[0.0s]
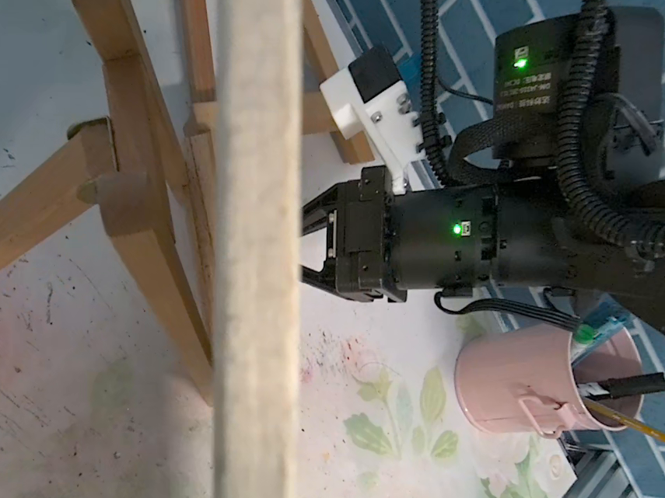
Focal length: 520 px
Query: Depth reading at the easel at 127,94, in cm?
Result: 19.2
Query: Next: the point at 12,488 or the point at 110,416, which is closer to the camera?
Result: point at 12,488
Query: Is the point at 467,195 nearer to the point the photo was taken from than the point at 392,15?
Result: yes
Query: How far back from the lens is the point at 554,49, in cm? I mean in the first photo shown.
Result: 28.3
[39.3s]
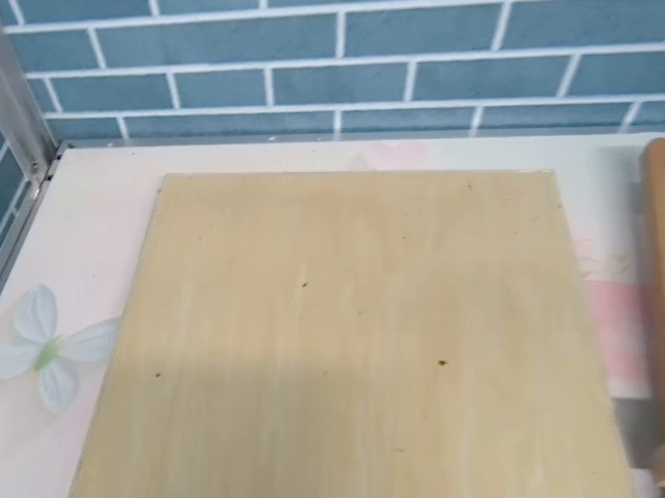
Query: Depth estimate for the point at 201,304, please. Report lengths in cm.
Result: 36.0
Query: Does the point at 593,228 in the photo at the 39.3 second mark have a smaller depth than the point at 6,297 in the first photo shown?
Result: no
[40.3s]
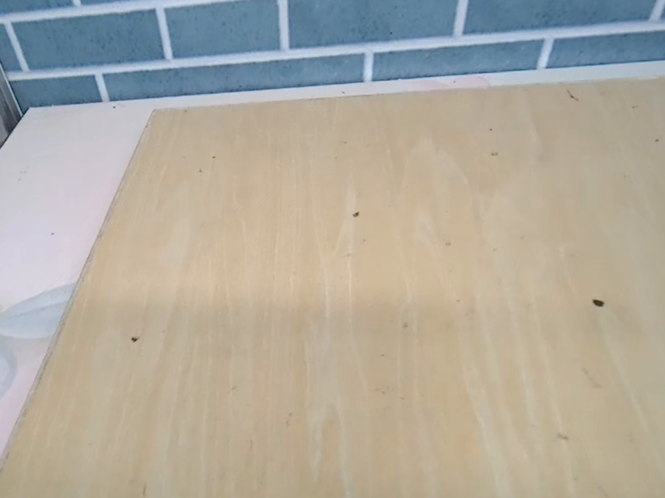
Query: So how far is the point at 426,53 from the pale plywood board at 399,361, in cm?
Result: 29.0
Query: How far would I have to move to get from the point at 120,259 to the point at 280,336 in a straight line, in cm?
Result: 9.5
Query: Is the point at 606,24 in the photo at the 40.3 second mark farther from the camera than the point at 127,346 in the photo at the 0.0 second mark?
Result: yes
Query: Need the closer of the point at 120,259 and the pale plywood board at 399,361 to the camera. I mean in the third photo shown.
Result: pale plywood board at 399,361
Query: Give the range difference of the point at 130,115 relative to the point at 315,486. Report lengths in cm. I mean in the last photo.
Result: 21.8
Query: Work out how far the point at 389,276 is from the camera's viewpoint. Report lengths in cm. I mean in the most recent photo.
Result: 23.3
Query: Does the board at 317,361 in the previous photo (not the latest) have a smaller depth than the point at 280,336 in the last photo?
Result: no
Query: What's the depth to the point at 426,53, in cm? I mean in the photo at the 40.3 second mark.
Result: 43.1
